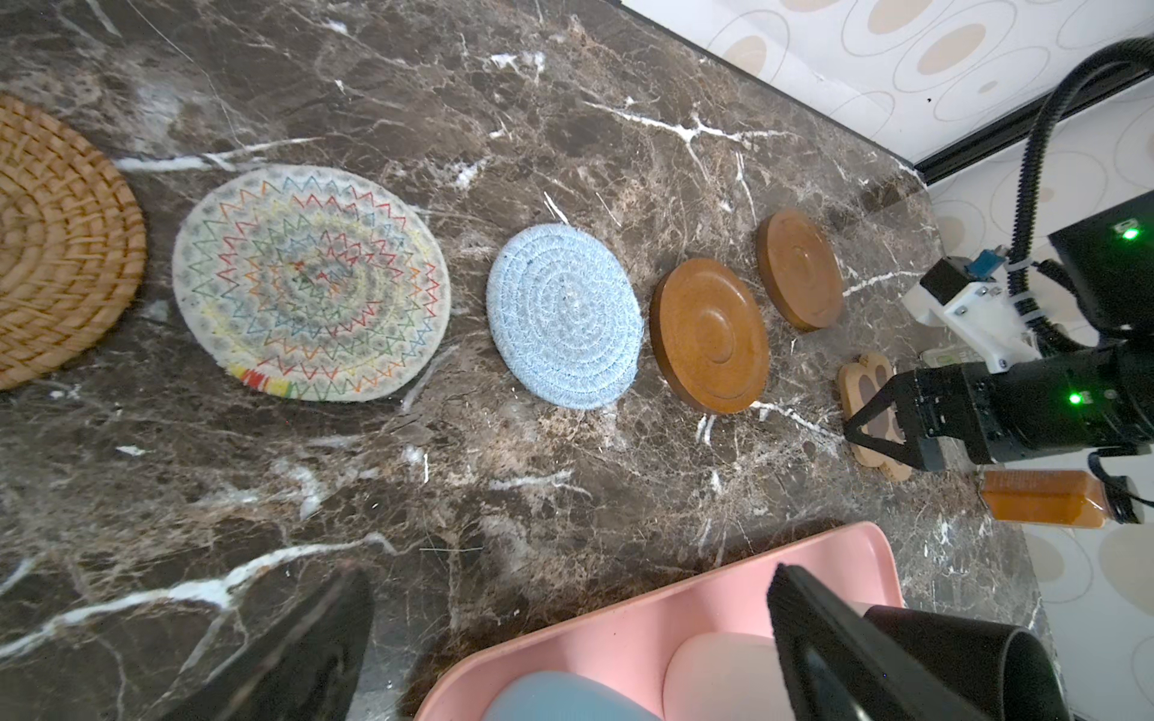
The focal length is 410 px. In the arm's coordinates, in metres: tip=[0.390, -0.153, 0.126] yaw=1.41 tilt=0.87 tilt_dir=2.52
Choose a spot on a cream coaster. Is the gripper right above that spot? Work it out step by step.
Cream coaster: at (310, 284)
Going straight down, the gripper lands at: (453, 543)
Error right in the picture: about -0.073 m
Error up in the picture: about 0.105 m
Picture right, in the arm's axes = (cos(yaw), sin(yaw)) = (cos(1.41), sin(1.41)) = (0.160, 0.987)
Picture up, in the arm's axes = (-sin(yaw), cos(yaw)) = (-0.987, 0.160)
Move = error right * picture right + error up * picture up = -0.073 * (0.160, 0.987) + 0.105 * (-0.987, 0.160) = (-0.115, -0.055) m
New position = tip + move = (0.390, -0.153) + (-0.115, -0.055) = (0.275, -0.208) m
Distance to move = sqrt((-0.115)^2 + (-0.055)^2) = 0.127 m
Lined up (within 0.02 m)? 0.127 >= 0.02, so no
